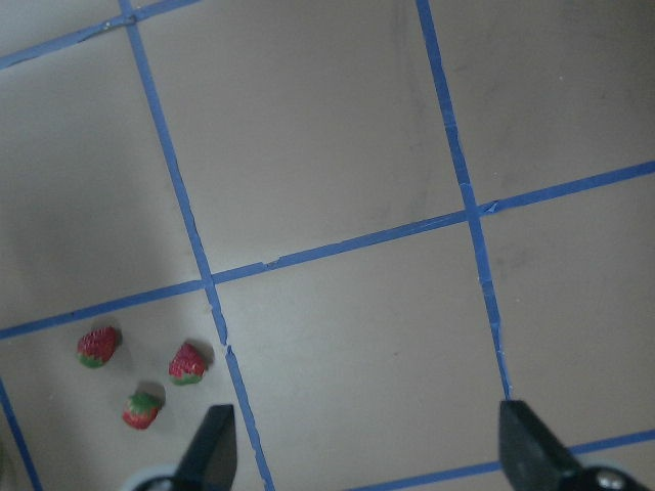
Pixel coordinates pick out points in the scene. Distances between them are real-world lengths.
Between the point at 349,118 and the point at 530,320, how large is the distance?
0.783 feet

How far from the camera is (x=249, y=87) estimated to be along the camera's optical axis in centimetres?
40.9

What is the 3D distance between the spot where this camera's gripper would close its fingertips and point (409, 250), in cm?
27.1

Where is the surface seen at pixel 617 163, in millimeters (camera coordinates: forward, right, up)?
(396, 242, 70)

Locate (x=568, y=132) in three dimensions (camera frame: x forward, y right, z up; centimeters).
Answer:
(39.6, 20.0, 9.6)

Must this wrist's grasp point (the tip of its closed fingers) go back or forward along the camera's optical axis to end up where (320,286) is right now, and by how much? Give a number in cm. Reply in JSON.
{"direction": "forward", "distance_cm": 27.0}

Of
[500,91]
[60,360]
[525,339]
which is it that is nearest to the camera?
[500,91]

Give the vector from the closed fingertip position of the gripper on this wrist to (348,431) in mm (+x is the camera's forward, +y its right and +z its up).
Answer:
(287, 6, -116)

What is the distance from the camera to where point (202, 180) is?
42.3cm

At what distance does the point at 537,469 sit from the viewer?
0.393ft

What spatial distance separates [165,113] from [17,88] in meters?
0.137

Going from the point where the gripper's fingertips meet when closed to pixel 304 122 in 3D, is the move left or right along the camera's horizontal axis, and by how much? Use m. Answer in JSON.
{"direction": "left", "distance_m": 0.033}

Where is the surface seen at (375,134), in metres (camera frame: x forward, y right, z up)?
(0.407, 0.040, 0.097)

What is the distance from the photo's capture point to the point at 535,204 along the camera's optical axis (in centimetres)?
40.6

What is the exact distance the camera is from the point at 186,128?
418mm

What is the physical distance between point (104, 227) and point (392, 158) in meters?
0.268

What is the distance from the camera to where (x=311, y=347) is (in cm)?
43.8

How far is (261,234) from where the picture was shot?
1.400 feet

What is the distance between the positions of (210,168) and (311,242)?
0.366 ft

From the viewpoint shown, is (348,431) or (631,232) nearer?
(631,232)

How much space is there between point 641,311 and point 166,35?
0.476 metres

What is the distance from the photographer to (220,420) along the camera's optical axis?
0.136 meters

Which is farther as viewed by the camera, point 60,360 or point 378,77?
point 60,360

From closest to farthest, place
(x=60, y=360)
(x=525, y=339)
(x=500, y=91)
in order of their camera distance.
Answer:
(x=500, y=91)
(x=525, y=339)
(x=60, y=360)

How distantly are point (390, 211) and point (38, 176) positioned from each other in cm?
32.2

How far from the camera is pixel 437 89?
39.8 centimetres
